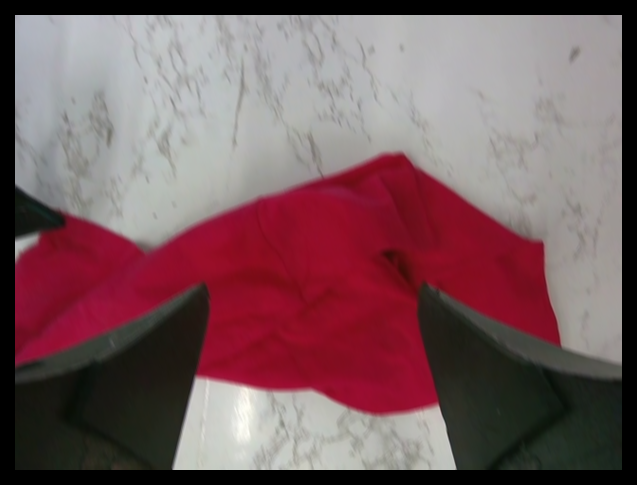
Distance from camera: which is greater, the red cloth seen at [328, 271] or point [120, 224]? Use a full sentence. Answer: Checking the red cloth seen at [328, 271] against point [120, 224], the farther from the camera turns out to be point [120, 224].
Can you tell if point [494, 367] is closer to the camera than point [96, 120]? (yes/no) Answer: yes
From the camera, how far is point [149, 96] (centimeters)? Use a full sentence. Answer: From the lens, point [149, 96] is about 37.1 centimetres away.
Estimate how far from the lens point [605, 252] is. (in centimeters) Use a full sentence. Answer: As far as I can tell, point [605, 252] is 29.5 centimetres from the camera.
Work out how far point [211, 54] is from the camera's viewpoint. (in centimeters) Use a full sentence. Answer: The estimated depth of point [211, 54] from the camera is 36.3 centimetres.
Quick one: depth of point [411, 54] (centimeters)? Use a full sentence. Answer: From where the picture was taken, point [411, 54] is about 33.1 centimetres away.
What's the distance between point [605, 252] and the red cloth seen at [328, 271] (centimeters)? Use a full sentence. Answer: The distance from point [605, 252] to the red cloth seen at [328, 271] is 22.3 centimetres.
